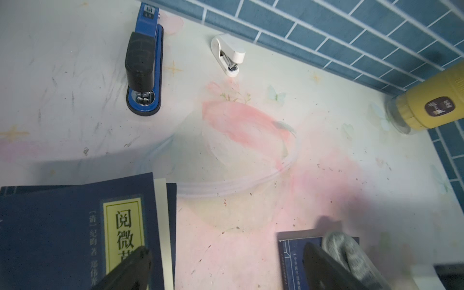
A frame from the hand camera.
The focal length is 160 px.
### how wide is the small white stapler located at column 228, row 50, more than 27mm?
yes

